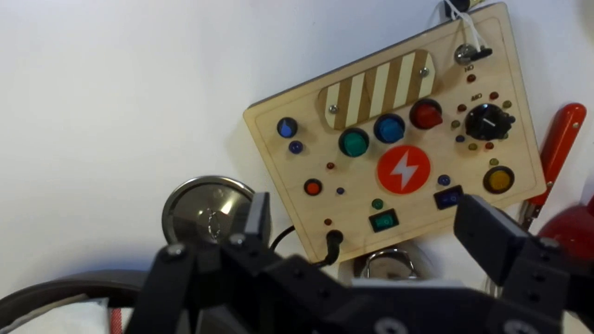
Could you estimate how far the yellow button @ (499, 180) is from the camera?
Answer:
248 millimeters
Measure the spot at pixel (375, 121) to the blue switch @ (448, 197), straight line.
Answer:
80 millimeters
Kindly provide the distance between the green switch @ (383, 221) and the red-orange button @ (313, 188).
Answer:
60 millimeters
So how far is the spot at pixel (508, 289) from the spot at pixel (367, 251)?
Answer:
189 millimeters
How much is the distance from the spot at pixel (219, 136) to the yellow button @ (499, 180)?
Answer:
220 millimeters
